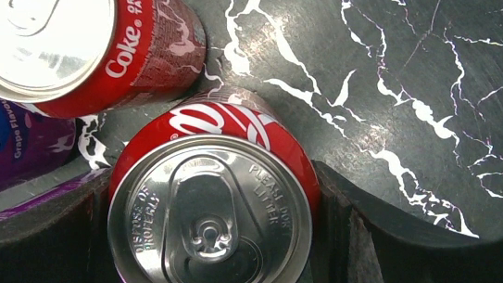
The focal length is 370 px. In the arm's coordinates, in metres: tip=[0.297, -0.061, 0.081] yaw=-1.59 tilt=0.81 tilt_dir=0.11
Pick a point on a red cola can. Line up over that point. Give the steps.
Red cola can: at (215, 187)
Where the gripper would land: (221, 167)
Gap right in the image ≈ 0.006 m
Gap up in the image ≈ 0.004 m
Image right, in the arm's axes = (cos(yaw), sin(yaw)) = (cos(-1.59), sin(-1.59)) = (-0.019, -1.000)
Image up, in the arm's axes = (-sin(yaw), cos(yaw)) = (1.000, -0.019)
Move = gap right * image right + gap up * image up = 0.006 * (-0.019, -1.000) + 0.004 * (1.000, -0.019) = (0.004, -0.006) m
Goal = tip + move = (0.297, -0.061) + (0.004, -0.006) = (0.301, -0.067) m
Length of the move = sqrt(0.004^2 + (-0.006)^2) = 0.007 m
Lined up already (within 0.02 m)? 0.007 < 0.02, so yes
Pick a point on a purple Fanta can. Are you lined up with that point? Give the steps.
Purple Fanta can: at (1, 145)
Where the gripper would land: (221, 167)
Gap right in the image ≈ -0.096 m
Gap up in the image ≈ 0.007 m
Image right, in the arm's axes = (cos(yaw), sin(yaw)) = (cos(-1.59), sin(-1.59)) = (-0.019, -1.000)
Image up, in the arm's axes = (-sin(yaw), cos(yaw)) = (1.000, -0.019)
Move = gap right * image right + gap up * image up = -0.096 * (-0.019, -1.000) + 0.007 * (1.000, -0.019) = (0.009, 0.096) m
Goal = tip + move = (0.297, -0.061) + (0.009, 0.096) = (0.306, 0.035) m
Length of the move = sqrt(0.009^2 + 0.096^2) = 0.096 m
Lined up (within 0.02 m)? 0.096 >= 0.02, so no
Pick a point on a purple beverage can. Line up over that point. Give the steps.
Purple beverage can: at (102, 175)
Where the gripper would land: (221, 167)
Gap right in the image ≈ -0.034 m
Gap up in the image ≈ 0.002 m
Image right, in the arm's axes = (cos(yaw), sin(yaw)) = (cos(-1.59), sin(-1.59)) = (-0.019, -1.000)
Image up, in the arm's axes = (-sin(yaw), cos(yaw)) = (1.000, -0.019)
Move = gap right * image right + gap up * image up = -0.034 * (-0.019, -1.000) + 0.002 * (1.000, -0.019) = (0.003, 0.034) m
Goal = tip + move = (0.297, -0.061) + (0.003, 0.034) = (0.300, -0.027) m
Length of the move = sqrt(0.003^2 + 0.034^2) = 0.034 m
Lined up already (within 0.02 m)? 0.034 >= 0.02, so no
